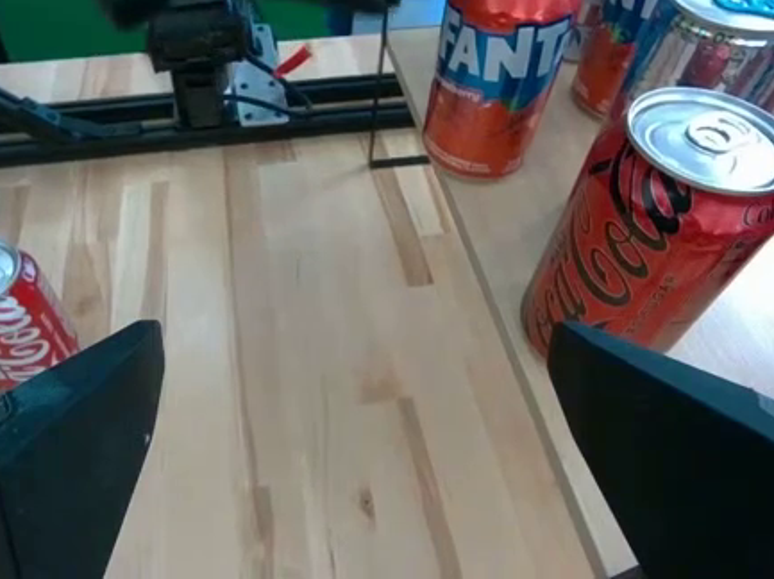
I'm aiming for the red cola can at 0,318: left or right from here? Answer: Left.
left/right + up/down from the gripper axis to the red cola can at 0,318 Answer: 0.193 meters left, then 0.097 meters down.
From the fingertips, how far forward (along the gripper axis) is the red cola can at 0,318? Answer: 0.201 meters.
